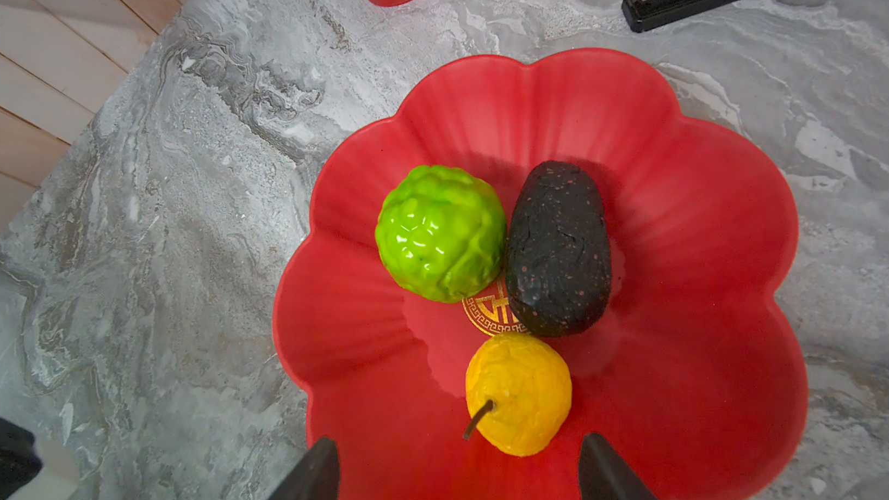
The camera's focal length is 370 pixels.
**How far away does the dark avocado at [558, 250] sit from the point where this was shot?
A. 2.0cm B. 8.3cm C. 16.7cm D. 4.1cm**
C. 16.7cm

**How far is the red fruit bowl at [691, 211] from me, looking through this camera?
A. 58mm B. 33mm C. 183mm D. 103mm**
C. 183mm

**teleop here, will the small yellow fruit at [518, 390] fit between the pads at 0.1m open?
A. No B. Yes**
B. Yes

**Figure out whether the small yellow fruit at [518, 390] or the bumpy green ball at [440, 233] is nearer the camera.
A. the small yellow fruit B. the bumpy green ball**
A. the small yellow fruit

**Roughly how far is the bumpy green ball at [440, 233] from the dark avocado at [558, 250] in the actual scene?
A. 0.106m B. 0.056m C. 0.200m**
B. 0.056m

